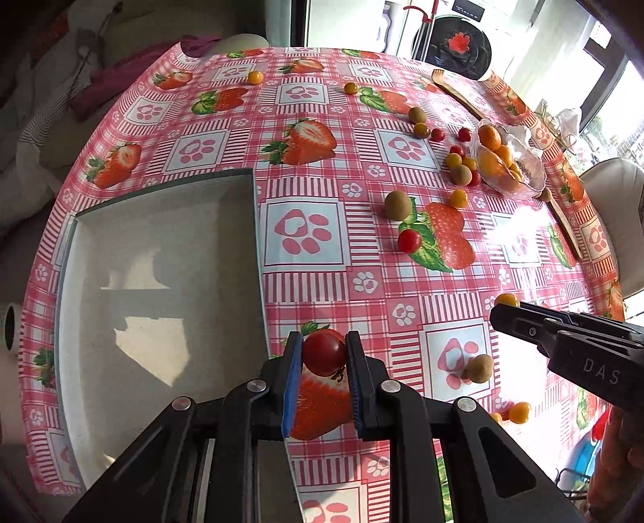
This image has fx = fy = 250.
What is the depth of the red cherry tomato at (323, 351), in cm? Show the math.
True size ≈ 2.3 cm
Edge pixels: (322, 328), (326, 376)
Apparent size = √((326 - 322)² + (376 - 328)²) = 48 px
Distance from the camera = focal length · true size / apparent size = 250 · 2.3 / 48 = 12.0 cm
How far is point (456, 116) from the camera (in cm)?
31.9
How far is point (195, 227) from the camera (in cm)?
19.6
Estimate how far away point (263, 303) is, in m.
0.148
